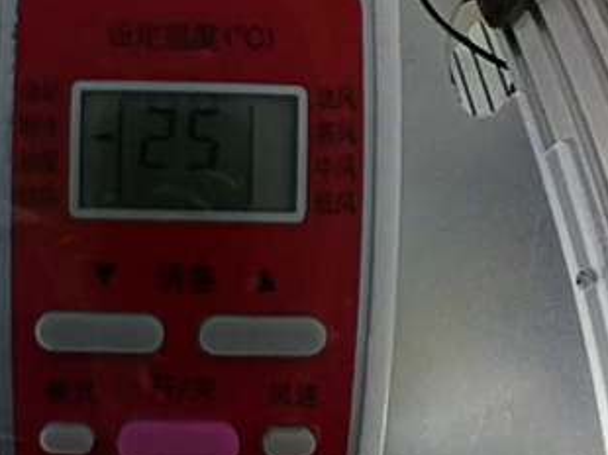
Weighing the surface at <434, 220> against the surface at <177, 420> for camera distance, the nearer is the surface at <177, 420>.
Between the surface at <603, 285> and the surface at <367, 422>, the one lying at greater depth is the surface at <603, 285>.
Relative to the camera, the surface at <442, 191> sits at a depth of 0.53 m.
The depth of the surface at <440, 224> minus the depth of the surface at <293, 346> comes out to 0.45 m.
The estimated distance from the surface at <440, 224> to the surface at <603, 285> is 0.18 m.
Measured point to point, the surface at <434, 220> and the surface at <367, 422> are 0.47 m apart.
